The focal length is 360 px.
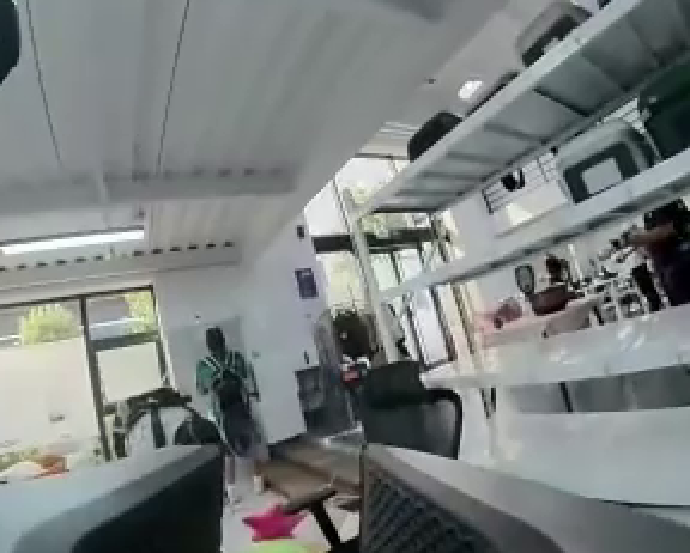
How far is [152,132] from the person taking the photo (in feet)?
6.828

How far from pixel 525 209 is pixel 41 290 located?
26.144 feet

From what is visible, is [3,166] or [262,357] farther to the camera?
[262,357]

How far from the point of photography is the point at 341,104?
7.935 feet

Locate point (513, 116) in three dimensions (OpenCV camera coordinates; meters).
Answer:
(0.608, -0.560, 1.176)

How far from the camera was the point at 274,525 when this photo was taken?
1.839m

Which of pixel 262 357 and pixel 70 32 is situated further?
pixel 262 357

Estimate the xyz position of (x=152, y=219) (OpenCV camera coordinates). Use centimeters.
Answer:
(-192.6, -58.4, 326.2)

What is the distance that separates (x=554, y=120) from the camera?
1.291 metres

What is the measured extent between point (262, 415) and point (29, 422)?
2822 mm

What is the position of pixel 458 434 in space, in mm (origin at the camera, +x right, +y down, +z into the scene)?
(407, 551, 1200)

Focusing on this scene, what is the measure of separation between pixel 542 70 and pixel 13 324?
5281mm

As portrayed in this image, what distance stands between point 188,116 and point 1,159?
1.321 meters

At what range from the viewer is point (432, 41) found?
1.806m

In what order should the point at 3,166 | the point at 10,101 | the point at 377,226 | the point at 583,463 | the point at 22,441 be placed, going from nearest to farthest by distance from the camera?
the point at 583,463
the point at 10,101
the point at 3,166
the point at 22,441
the point at 377,226

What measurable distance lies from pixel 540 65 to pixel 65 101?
2246 millimetres

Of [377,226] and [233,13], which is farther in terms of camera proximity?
[377,226]

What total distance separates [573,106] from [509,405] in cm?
291.0

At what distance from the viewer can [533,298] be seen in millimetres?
2930

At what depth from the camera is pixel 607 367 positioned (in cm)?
90.3

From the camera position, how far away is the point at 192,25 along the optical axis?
4.736ft

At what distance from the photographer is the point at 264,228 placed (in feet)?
13.001

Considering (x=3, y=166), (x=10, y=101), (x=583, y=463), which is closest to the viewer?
(x=583, y=463)
